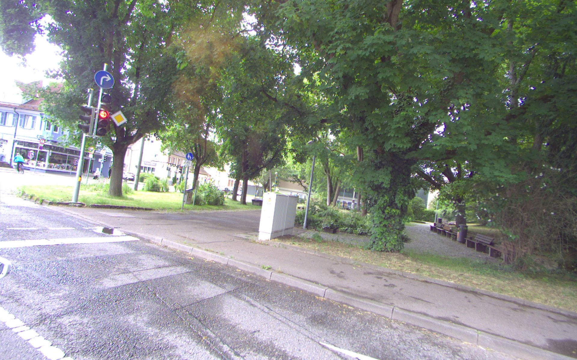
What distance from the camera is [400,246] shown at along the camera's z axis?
841 cm

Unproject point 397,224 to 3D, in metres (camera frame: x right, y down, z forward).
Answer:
(3.07, 1.01, 8.48)

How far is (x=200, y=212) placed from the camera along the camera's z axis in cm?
1578

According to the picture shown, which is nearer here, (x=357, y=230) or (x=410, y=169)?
(x=410, y=169)

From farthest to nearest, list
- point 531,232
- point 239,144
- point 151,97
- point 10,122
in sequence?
point 10,122
point 239,144
point 151,97
point 531,232

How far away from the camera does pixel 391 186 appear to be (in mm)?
8477

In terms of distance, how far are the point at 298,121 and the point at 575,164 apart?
7.62 meters

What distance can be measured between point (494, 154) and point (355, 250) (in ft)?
13.4

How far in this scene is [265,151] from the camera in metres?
24.7

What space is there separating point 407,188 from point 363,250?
2.15m

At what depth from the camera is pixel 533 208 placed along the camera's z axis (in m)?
6.74

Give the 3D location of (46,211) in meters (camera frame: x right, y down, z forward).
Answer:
(-7.29, 0.68, 8.88)

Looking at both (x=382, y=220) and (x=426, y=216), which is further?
(x=426, y=216)

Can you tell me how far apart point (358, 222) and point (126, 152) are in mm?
13423

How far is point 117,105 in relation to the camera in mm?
15058

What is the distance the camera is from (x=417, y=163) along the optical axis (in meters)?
8.39

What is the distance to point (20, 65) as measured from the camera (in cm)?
1356

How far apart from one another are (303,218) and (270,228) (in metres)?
6.56

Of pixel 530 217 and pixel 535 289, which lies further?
pixel 530 217

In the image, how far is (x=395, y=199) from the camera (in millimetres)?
8460

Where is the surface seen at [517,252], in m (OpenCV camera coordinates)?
(6.05, 1.64, 7.89)

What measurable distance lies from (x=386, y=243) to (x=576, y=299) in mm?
3965

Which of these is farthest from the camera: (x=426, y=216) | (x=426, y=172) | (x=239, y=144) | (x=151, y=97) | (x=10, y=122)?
(x=426, y=216)
